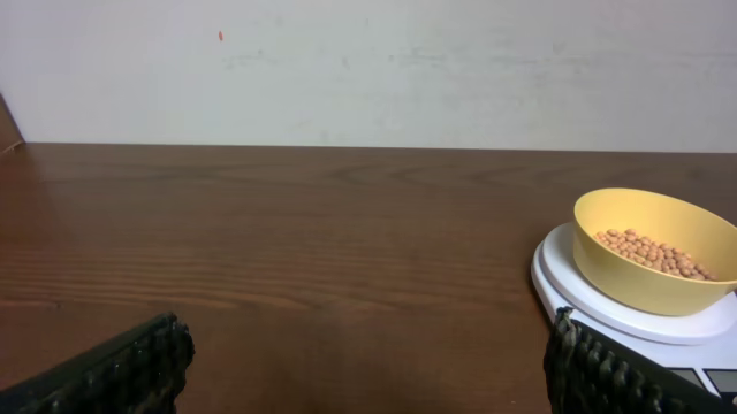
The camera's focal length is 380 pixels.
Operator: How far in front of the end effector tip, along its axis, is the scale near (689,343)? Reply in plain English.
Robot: The forward offset of the scale near (689,343) from the gripper's fingertips along the approach axis is 12.3cm.
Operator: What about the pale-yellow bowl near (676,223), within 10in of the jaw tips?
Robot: no
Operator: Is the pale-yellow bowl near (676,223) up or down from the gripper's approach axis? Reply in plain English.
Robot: To aim directly at the pale-yellow bowl near (676,223), the end effector must shift, in its own frame, down.
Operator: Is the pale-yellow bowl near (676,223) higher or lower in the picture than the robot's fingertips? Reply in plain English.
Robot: The pale-yellow bowl near (676,223) is higher in the picture.
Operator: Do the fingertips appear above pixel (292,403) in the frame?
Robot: Yes.
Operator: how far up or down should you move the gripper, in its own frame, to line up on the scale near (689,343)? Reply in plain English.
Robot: The up/down offset of the scale near (689,343) from the tool axis, in the tool frame, is 13.0cm down.
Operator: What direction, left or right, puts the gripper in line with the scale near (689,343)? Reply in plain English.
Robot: To reach the scale near (689,343), the hand has to go right.
